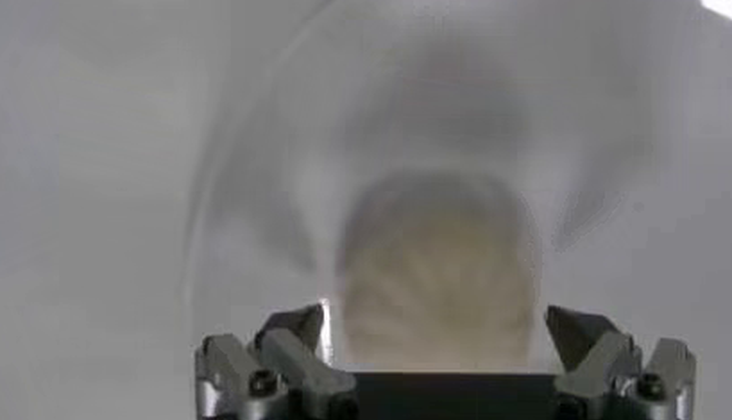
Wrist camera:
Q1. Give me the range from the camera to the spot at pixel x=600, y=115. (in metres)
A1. I'd estimate 0.247 m.

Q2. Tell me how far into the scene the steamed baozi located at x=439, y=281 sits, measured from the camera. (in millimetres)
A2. 253 mm or so.

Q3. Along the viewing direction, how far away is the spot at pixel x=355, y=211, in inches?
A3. It's about 9.8 in away.

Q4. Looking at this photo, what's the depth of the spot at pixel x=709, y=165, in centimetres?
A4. I'd say 25.1 cm.

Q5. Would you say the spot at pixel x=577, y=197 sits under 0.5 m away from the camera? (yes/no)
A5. yes

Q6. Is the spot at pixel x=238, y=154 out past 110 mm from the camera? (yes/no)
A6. yes

